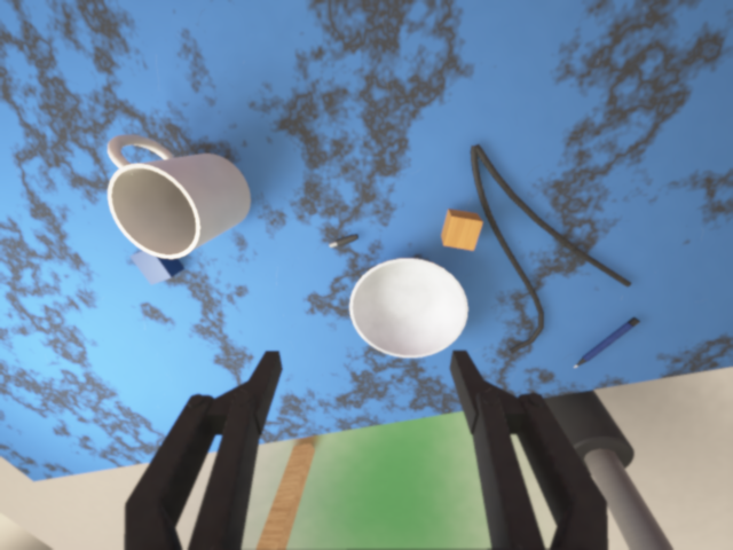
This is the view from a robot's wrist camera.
What's the depth to the block near 156,266 in inches?
I'd say 15.6 in.
distance camera the pen near 608,340
Answer in inches.
Maybe 15.0 in.
Is the camera closer to the cube near 460,229 than to the point at 550,348?
Yes
What's the depth to the plug near 344,241 in inches?
Roughly 14.4 in.
